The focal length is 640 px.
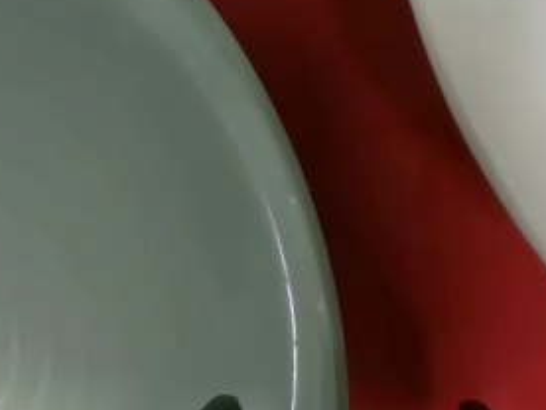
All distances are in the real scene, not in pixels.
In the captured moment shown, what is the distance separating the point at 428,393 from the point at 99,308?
60 millimetres

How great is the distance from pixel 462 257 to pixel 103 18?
0.071m

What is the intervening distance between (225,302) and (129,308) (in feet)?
0.062

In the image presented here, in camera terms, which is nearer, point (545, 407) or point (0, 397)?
point (545, 407)

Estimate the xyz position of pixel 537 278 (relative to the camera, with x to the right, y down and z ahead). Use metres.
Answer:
(0.043, 0.012, 0.099)

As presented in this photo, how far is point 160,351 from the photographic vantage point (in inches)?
4.55

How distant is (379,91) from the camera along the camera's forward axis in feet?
0.340

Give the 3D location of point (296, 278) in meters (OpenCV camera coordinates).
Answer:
(0.004, 0.012, 0.104)

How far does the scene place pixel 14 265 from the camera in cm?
12.4

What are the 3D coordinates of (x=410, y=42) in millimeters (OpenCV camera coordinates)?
(22, -26, 100)

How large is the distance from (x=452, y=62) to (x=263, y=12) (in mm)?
41

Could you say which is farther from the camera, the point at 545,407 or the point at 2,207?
the point at 2,207

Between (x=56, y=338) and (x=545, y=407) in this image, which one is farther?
(x=56, y=338)

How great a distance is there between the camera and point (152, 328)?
116 mm

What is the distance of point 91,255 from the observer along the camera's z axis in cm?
11.8

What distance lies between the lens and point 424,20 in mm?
77

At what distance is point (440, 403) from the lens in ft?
0.352

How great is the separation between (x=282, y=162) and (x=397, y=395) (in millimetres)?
45

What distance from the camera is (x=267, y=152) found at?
102 millimetres

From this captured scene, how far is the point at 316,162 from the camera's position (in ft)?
0.353

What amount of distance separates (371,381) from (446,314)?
18 millimetres
